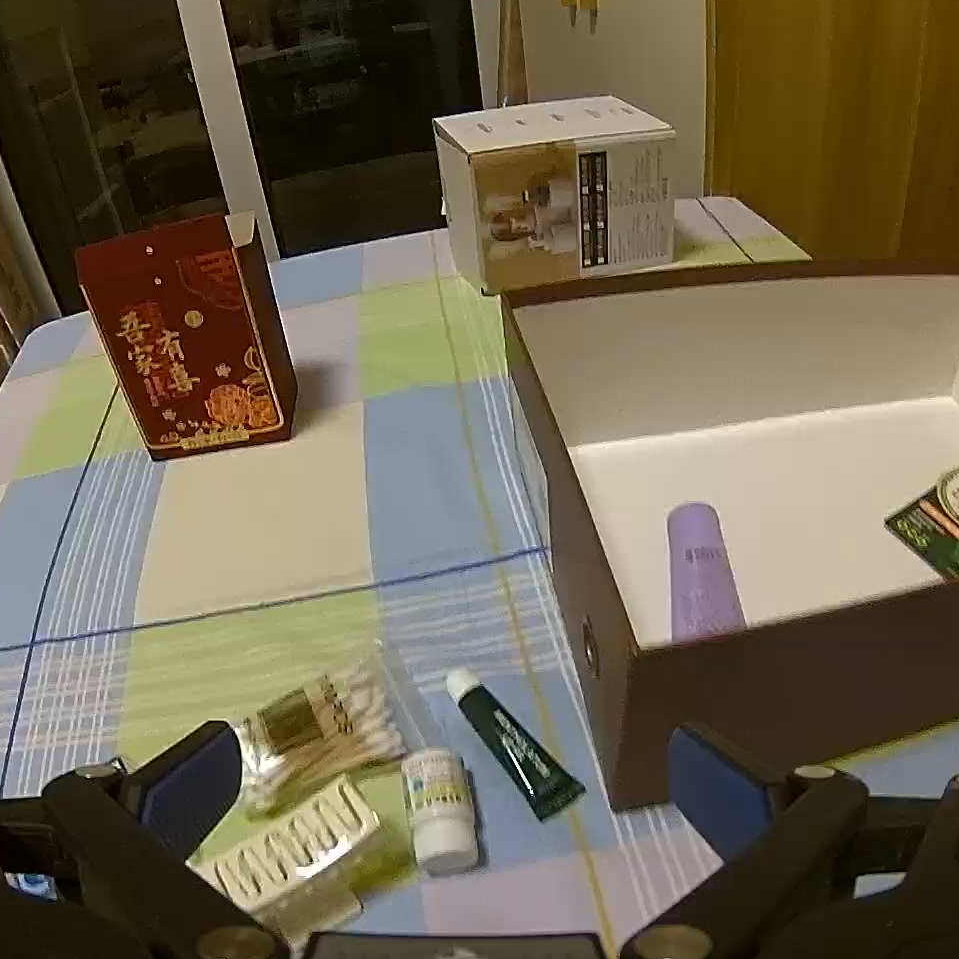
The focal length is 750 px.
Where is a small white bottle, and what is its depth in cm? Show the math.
Location: (440, 809)
Opposite edges: (408, 815), (476, 806)
Span in pixels = √((476 − 408)² + (815 − 806)²) = 69 px
Physical span ≈ 2.8 cm
Distance = focal length × physical span ÷ span in pixels = 750 × 2.8 ÷ 69 = 30.4 cm
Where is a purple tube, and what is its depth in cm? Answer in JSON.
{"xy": [703, 569], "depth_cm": 35.7}
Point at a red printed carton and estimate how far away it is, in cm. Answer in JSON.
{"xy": [193, 339], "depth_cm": 44.0}
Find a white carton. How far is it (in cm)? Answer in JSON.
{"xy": [558, 189], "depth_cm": 55.5}
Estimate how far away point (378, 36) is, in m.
1.40
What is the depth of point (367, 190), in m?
1.68
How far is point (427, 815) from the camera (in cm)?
28.6
